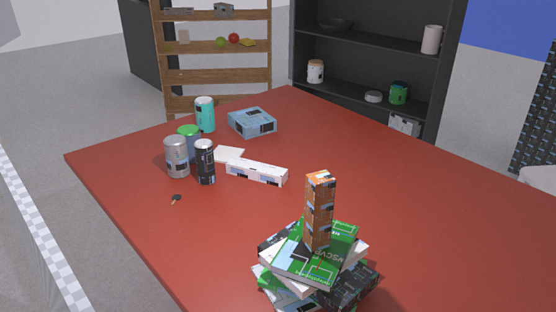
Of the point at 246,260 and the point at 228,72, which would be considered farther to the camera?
the point at 228,72

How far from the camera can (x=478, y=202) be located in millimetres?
1140

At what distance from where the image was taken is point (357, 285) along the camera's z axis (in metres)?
0.811

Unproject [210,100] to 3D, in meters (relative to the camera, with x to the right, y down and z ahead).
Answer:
(-0.237, -0.195, 1.438)

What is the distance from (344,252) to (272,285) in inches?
6.49

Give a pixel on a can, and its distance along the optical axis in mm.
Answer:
(205, 114), 1442 mm

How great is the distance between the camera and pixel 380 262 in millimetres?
944

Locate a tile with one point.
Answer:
(226,153)

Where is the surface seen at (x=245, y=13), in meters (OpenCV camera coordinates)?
(-0.213, -0.934, 2.672)

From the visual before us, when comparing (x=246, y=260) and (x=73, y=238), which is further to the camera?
(x=73, y=238)

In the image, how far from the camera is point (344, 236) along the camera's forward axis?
874mm

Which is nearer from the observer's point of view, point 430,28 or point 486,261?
point 486,261

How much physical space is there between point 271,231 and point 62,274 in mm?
598

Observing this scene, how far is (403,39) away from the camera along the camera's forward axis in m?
1.988

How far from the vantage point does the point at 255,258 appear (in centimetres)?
95.3

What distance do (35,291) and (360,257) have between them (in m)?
1.541

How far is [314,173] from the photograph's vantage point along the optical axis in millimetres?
776

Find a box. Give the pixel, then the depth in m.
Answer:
(257,171), 1.206 m

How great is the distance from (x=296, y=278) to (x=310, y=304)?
0.083 m

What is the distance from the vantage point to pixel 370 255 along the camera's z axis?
0.962m
